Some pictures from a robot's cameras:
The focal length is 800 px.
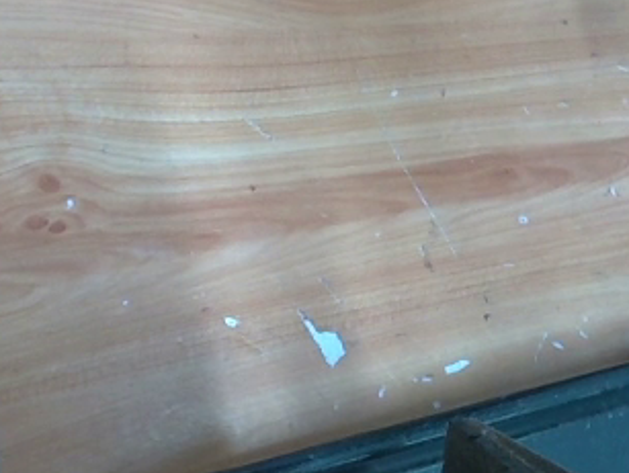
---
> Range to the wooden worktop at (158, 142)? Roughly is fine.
About 21 cm.
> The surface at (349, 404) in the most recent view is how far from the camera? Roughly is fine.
About 22 cm.
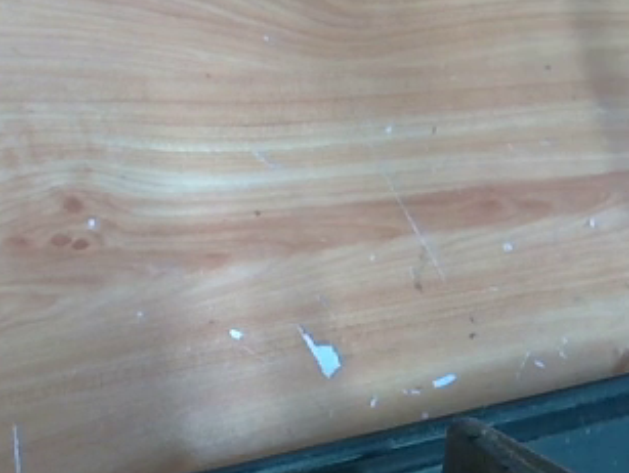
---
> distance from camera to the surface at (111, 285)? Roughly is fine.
About 22 cm.
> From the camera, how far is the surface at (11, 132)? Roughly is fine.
About 22 cm.
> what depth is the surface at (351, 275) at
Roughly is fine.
About 25 cm.
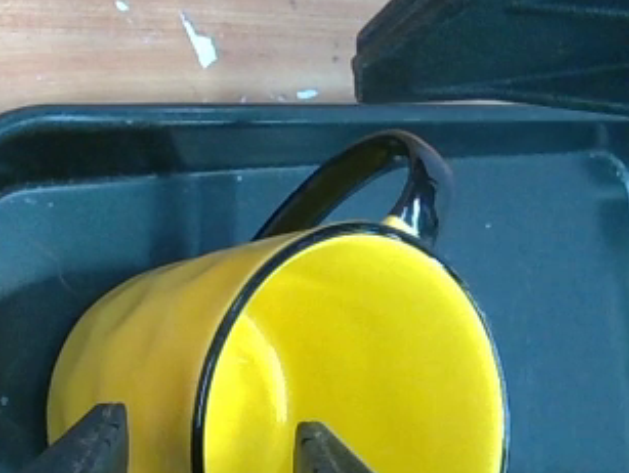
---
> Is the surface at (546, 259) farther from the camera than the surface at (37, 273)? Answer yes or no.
Yes.
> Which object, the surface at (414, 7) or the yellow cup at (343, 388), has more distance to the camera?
The yellow cup at (343, 388).
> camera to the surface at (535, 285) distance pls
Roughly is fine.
About 34 cm.
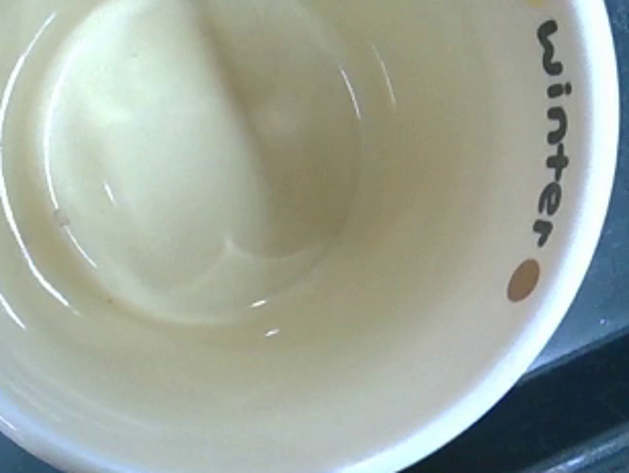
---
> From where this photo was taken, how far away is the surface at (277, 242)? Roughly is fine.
About 14 cm.
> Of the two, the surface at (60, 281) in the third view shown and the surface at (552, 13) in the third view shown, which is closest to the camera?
The surface at (552, 13) in the third view shown.
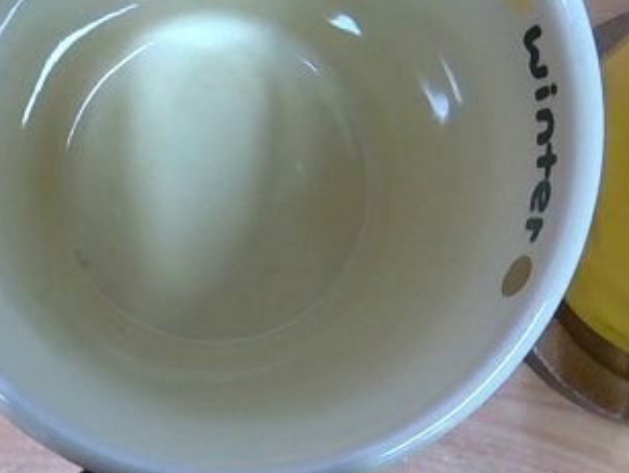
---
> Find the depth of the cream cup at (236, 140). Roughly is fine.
About 14 cm.
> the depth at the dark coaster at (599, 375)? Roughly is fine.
About 21 cm.
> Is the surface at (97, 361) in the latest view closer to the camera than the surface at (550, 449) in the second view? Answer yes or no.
Yes.
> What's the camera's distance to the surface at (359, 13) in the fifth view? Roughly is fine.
About 12 cm.
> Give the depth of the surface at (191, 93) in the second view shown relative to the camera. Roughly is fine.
About 24 cm.
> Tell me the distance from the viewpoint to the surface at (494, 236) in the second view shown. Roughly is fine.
About 28 cm.
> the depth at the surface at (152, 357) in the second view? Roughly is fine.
About 22 cm.
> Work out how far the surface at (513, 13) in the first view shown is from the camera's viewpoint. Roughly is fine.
About 28 cm.
